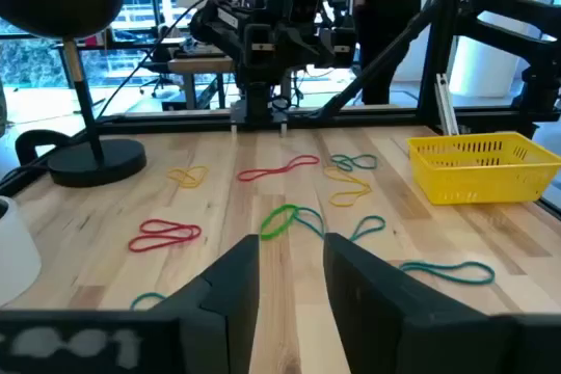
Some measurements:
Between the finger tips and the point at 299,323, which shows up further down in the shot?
The point at 299,323.
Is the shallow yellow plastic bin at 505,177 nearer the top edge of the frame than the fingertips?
Yes.
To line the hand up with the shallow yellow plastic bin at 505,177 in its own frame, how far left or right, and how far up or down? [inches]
10.9 inches to the right / 2.6 inches down.
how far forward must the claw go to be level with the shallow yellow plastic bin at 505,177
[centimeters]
28.5 centimeters.
